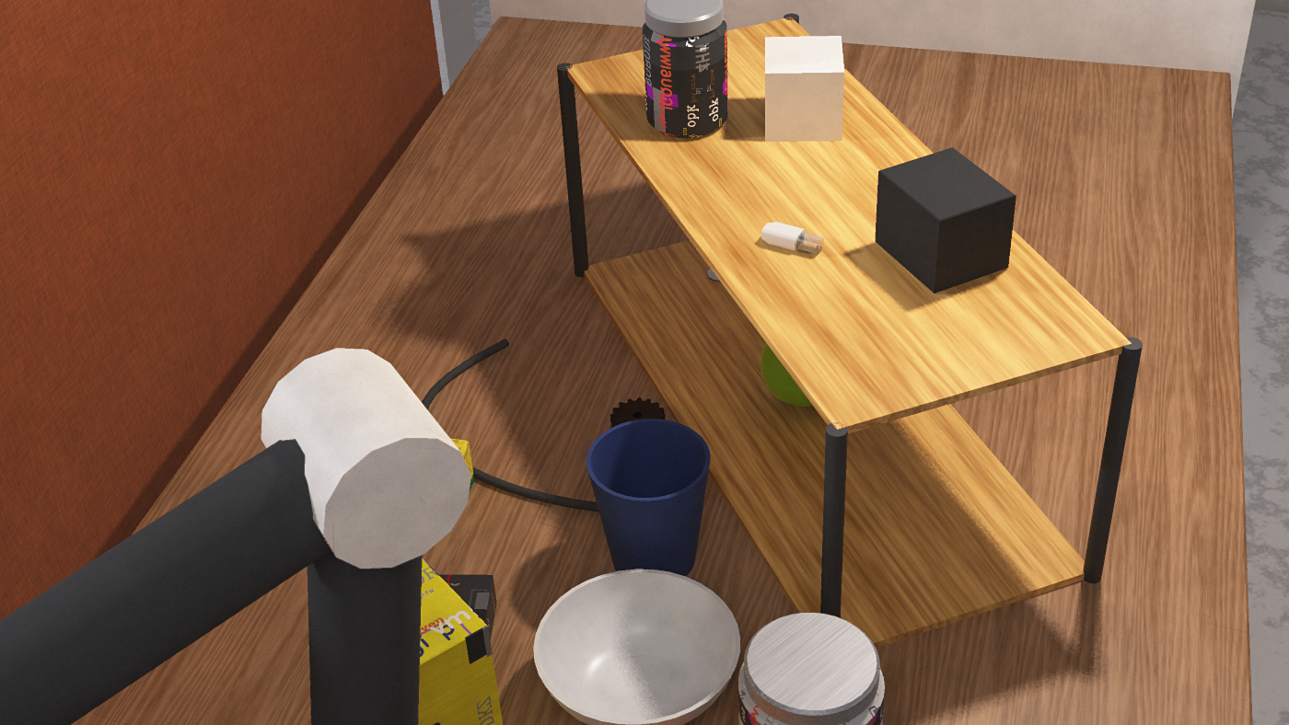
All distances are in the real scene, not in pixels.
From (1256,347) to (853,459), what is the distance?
4.615 feet

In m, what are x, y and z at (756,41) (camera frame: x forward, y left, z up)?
(1.368, -0.093, 0.265)

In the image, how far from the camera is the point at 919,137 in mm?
1634

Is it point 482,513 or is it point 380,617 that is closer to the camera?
point 380,617

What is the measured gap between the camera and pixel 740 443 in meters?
1.274

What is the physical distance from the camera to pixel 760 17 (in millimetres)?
1806

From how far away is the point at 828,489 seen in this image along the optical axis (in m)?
1.000

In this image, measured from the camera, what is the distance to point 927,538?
1.183m

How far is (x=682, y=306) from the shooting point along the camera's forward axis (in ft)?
4.652

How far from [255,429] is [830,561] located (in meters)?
0.521

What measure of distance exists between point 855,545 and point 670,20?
1.309 feet

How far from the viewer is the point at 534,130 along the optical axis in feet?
5.510

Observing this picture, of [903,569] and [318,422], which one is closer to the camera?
[318,422]

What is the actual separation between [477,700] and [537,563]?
0.655 feet

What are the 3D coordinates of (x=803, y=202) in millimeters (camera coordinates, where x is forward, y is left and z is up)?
(1172, -113, 113)

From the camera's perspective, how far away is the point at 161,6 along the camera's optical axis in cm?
135.8

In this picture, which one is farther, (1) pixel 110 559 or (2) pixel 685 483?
(2) pixel 685 483
